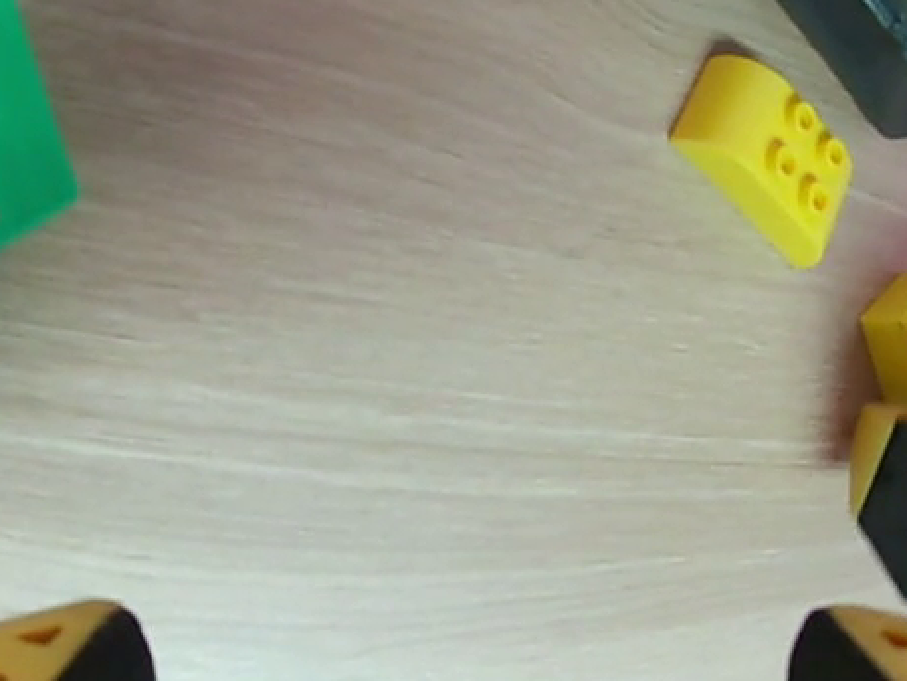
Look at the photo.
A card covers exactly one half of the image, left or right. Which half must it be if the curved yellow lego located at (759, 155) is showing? Left.
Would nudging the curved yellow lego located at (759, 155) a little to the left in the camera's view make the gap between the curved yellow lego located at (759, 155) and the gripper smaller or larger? Smaller.
